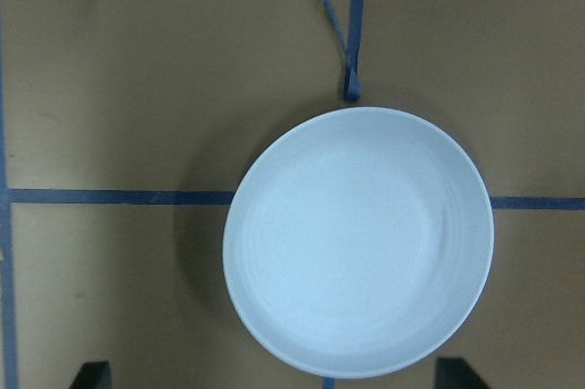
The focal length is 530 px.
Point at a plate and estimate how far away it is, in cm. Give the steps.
Pixel: (357, 240)
Edge pixels: (223, 242), (492, 242)
Size in the image = 492 − 223 = 269 px
Physical size ≈ 22.1 cm
Depth = focal length × physical size / size in the image = 530 × 22.1 / 269 = 43.5 cm
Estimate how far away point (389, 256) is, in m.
0.454
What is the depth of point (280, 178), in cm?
43.1
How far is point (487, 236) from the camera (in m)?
0.432
